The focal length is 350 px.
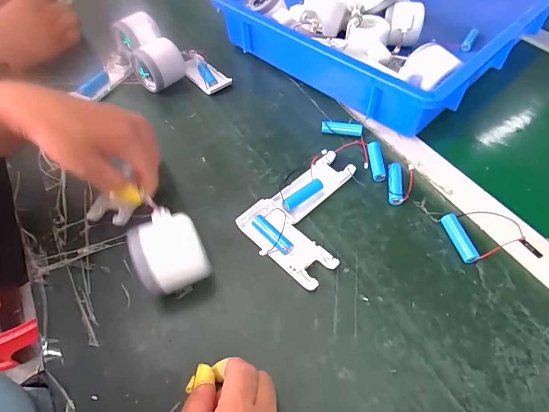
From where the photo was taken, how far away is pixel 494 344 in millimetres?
289

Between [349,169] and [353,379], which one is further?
[349,169]

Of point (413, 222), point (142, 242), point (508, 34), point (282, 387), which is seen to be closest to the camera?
point (282, 387)

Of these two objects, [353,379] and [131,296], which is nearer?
[353,379]

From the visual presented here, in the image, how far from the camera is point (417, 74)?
0.410 m

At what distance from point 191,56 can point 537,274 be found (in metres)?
0.501

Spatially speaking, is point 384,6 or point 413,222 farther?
point 384,6

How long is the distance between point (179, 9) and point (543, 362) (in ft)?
2.569

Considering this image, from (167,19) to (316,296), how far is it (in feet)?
2.046

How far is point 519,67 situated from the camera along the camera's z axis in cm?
61.3

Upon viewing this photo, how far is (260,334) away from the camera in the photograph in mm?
301

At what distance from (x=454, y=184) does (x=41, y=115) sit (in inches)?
15.89

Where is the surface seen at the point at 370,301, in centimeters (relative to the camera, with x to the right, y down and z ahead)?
(8.7, 8.6, 31.4)

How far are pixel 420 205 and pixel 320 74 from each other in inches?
9.12

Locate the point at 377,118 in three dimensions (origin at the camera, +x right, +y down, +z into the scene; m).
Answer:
(0.129, -0.110, 0.434)

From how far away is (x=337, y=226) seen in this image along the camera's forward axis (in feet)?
1.185

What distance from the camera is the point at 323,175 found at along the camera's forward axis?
39.2 centimetres

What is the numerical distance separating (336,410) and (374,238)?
0.160 metres

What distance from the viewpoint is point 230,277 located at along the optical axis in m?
0.333

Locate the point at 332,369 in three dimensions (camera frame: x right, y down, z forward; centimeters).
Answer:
(4.7, 13.3, 28.2)

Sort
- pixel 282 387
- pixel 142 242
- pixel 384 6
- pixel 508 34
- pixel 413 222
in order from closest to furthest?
pixel 282 387 → pixel 142 242 → pixel 413 222 → pixel 508 34 → pixel 384 6

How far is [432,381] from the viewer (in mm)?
275

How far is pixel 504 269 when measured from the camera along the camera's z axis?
32.5 cm
